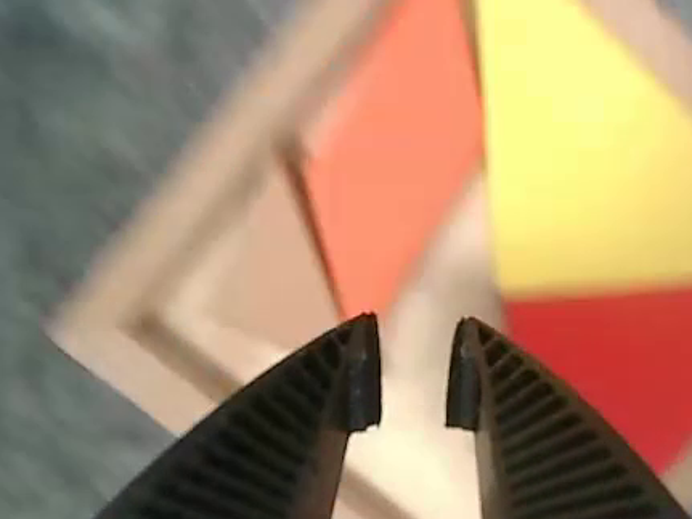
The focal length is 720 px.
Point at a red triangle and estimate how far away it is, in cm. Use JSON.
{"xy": [660, 357], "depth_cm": 14.6}
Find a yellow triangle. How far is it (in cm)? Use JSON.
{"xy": [614, 192], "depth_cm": 14.0}
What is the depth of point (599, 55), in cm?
13.6
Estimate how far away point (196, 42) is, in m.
0.136
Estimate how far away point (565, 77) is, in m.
0.136
